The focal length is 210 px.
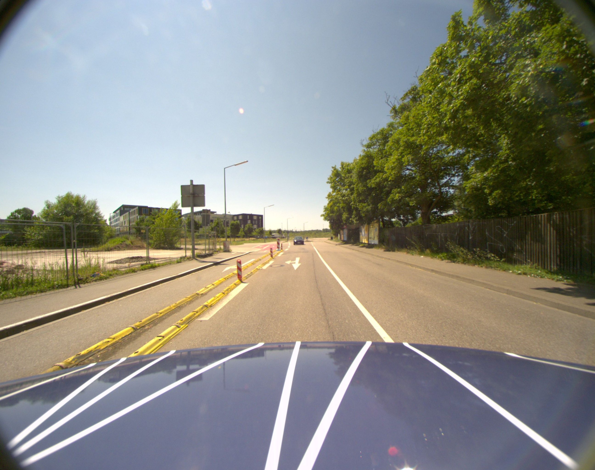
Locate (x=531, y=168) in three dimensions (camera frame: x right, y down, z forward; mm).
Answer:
(5813, -1723, 5223)

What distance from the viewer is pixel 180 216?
2900 cm

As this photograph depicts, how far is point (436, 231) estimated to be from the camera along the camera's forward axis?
12245mm

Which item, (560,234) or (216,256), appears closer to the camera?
(560,234)

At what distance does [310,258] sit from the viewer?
14.5 m

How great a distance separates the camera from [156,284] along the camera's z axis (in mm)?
7484

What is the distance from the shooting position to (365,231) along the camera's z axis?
87.4 feet

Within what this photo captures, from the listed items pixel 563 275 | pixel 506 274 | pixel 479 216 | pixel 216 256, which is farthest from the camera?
pixel 216 256

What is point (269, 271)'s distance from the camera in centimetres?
982

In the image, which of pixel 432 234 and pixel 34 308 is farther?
pixel 432 234

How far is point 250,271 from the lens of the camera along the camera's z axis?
1001 cm

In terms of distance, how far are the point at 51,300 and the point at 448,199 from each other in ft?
59.5

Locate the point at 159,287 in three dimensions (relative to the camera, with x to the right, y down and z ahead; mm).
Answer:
(-4889, 1773, 7349)

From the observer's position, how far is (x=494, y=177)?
6.63m

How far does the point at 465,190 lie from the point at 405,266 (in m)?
4.10

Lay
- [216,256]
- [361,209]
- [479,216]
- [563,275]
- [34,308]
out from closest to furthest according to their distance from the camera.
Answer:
[34,308] < [563,275] < [479,216] < [216,256] < [361,209]

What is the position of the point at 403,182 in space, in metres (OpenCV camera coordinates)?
(7.24, -3.76, 14.43)

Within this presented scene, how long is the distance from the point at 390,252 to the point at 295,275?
11000 mm

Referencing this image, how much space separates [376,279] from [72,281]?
10331mm

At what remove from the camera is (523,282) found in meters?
6.35

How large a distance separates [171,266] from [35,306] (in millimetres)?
6428

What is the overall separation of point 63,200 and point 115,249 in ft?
62.6

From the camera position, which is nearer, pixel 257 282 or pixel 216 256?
pixel 257 282
